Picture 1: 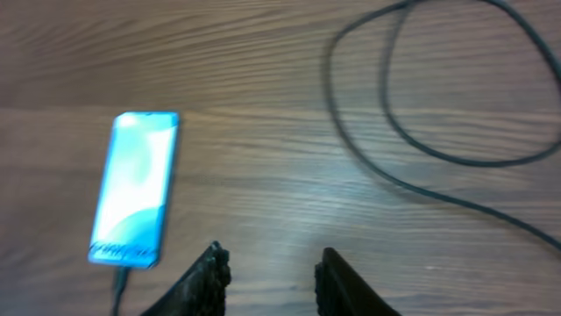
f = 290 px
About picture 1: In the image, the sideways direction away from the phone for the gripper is right.
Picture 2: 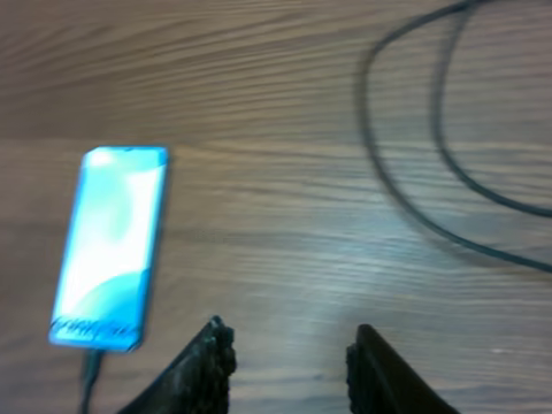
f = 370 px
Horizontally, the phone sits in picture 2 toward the left.
